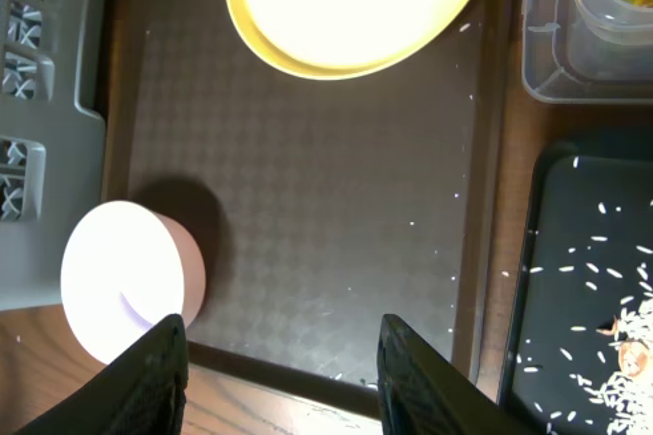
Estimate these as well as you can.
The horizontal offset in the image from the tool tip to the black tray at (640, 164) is 192 mm to the right.
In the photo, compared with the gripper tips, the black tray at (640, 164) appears higher.
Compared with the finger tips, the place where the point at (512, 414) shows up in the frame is lower.
